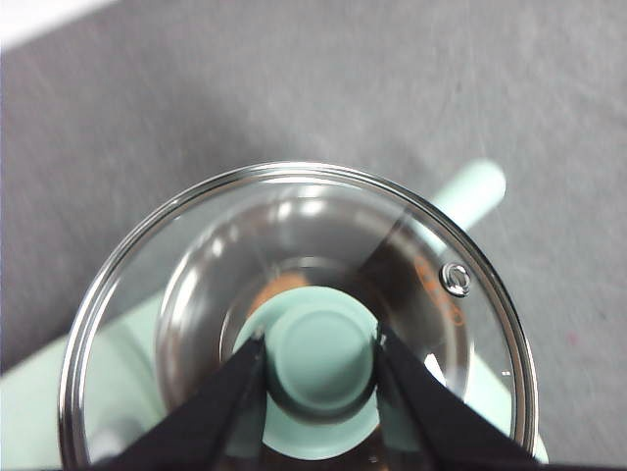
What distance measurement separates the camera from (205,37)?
1.490ft

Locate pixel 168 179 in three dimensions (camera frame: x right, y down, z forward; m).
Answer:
(-0.135, -0.051, 0.397)

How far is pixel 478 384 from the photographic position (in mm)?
246

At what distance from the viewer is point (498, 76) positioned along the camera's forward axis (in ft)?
1.535

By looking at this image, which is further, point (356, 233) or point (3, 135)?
point (3, 135)

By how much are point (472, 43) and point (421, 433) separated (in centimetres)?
49.0

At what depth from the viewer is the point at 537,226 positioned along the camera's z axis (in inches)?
16.18

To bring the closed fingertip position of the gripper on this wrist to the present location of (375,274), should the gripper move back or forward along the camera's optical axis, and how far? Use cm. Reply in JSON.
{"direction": "forward", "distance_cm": 6.2}

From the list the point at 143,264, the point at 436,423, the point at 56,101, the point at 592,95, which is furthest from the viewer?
the point at 592,95

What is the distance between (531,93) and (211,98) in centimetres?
32.6

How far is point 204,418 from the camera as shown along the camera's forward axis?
0.260 ft

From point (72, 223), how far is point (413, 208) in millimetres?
314

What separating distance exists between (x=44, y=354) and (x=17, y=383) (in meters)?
0.020

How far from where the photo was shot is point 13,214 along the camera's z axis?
374mm

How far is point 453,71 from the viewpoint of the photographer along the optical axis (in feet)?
1.525

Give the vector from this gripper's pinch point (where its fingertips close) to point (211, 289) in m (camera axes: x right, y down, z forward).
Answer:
(-0.043, -0.009, 0.048)

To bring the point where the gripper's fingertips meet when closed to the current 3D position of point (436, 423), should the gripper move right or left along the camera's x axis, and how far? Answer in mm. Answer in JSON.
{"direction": "right", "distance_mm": 19}

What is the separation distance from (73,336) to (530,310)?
352 mm

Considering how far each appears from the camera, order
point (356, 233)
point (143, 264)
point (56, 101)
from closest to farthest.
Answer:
point (143, 264) → point (356, 233) → point (56, 101)

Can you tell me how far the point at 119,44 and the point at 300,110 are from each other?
0.192 m

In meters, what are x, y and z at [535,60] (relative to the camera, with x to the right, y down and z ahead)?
(0.230, -0.188, 0.480)

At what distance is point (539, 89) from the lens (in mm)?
466

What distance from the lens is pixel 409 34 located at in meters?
0.477

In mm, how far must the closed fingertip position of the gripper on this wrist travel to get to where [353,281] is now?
66

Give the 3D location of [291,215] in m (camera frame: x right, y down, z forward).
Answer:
(-0.012, -0.008, 0.179)

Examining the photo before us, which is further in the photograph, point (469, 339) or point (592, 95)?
point (592, 95)

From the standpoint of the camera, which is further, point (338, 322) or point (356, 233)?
point (356, 233)
